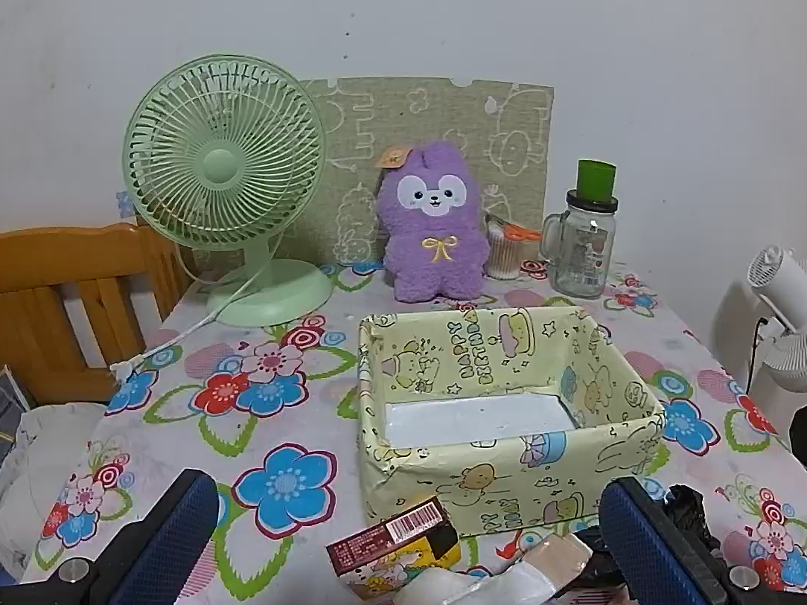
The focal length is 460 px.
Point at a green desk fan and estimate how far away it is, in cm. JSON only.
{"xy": [225, 179], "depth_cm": 40.5}
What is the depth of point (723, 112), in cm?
58.6
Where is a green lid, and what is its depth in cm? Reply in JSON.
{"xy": [595, 182], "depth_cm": 53.2}
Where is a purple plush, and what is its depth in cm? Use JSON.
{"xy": [435, 219], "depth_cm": 56.5}
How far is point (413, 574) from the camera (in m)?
0.253
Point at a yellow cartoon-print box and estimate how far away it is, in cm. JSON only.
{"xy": [505, 409], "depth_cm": 40.6}
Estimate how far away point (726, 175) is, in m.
0.648
